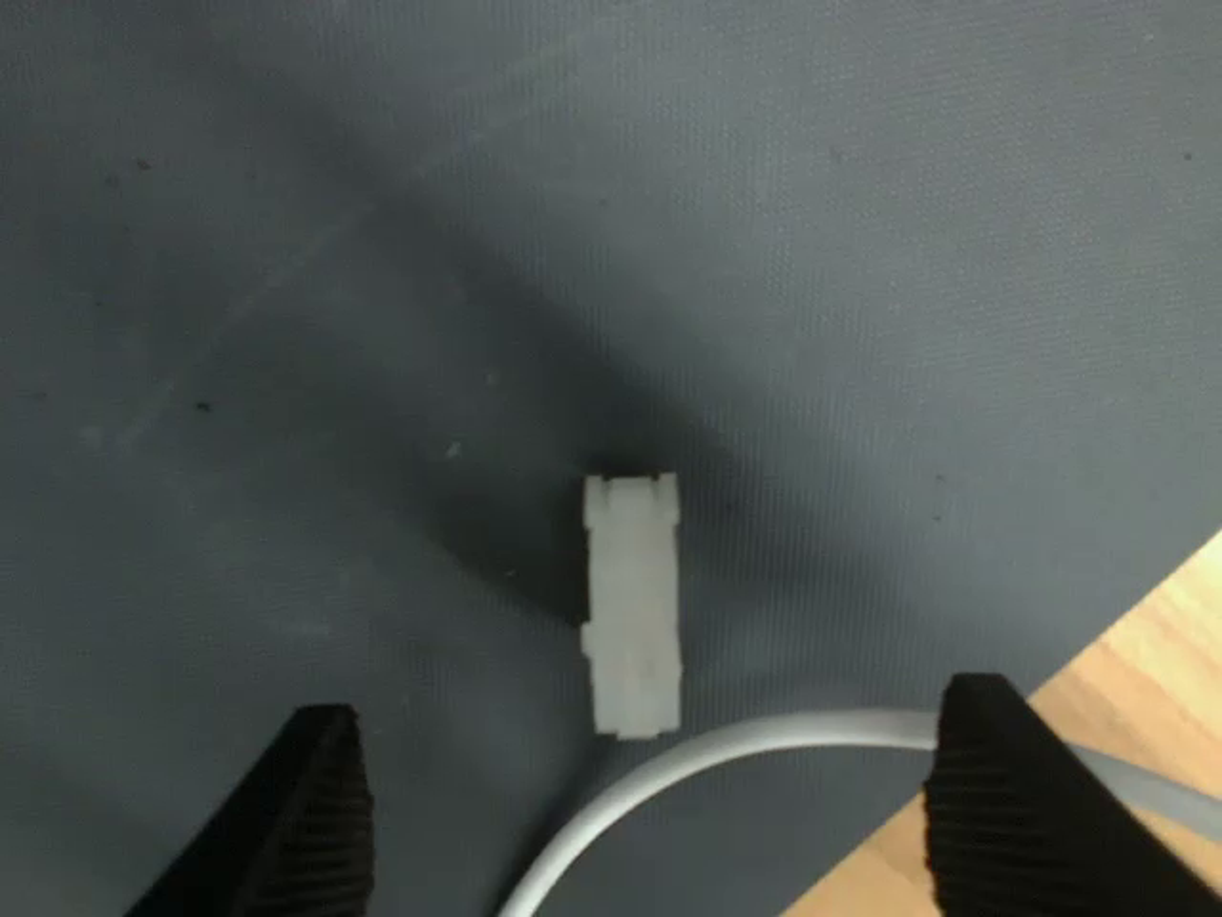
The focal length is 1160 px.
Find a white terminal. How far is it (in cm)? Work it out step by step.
Pixel: (631, 639)
Edges: (590, 607), (676, 606)
Apparent size = √((676 - 590)² + (607 - 606)²) = 86 px
True size ≈ 1.0 cm
Distance = focal length · true size / apparent size = 1160 · 1.0 / 86 = 13.5 cm
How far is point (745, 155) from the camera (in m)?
0.140
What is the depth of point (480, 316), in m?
0.148
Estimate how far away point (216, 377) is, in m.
0.151
